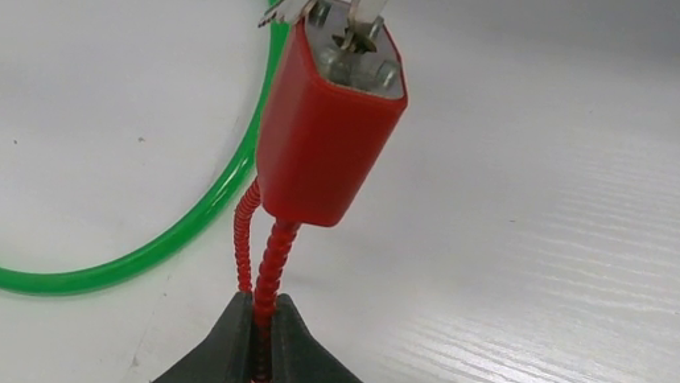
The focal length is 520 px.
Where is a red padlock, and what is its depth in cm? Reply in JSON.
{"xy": [337, 99], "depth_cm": 7.7}
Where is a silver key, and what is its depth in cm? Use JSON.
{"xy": [299, 0], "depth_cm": 8.5}
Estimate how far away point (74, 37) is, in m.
0.342
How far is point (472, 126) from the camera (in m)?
0.245
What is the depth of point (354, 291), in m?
0.238
